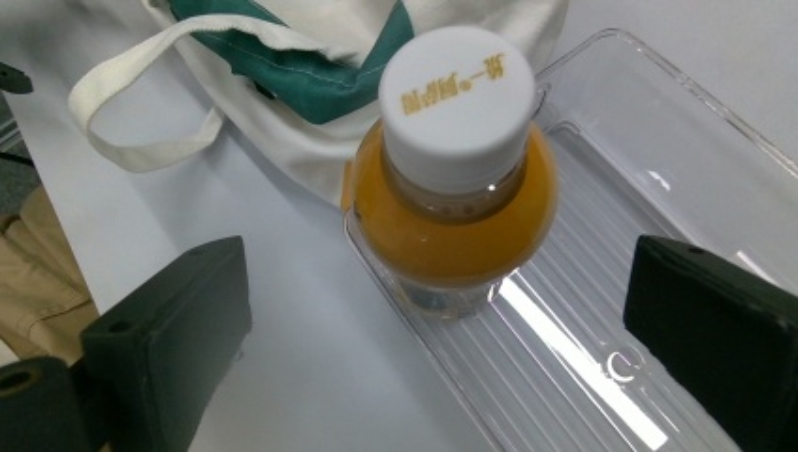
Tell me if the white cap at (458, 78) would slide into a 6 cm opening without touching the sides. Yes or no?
Yes

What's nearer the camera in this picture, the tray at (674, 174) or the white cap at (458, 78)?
The white cap

